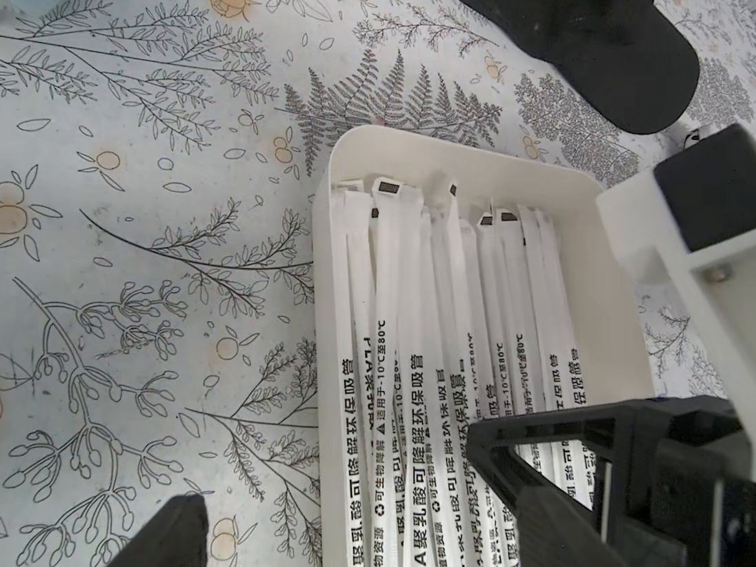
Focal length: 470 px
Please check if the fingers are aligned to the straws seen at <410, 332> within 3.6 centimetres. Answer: no
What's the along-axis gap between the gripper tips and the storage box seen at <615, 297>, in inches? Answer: Still 6.5 inches.
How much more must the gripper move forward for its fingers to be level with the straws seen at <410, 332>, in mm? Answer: 123 millimetres.
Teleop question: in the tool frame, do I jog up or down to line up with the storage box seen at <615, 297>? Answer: Go down.
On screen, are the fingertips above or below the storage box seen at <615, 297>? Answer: The fingertips appear below the storage box seen at <615, 297> in the image.
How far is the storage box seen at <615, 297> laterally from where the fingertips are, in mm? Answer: Around 150 millimetres to the right.
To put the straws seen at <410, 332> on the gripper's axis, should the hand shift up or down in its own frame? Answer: Go down.
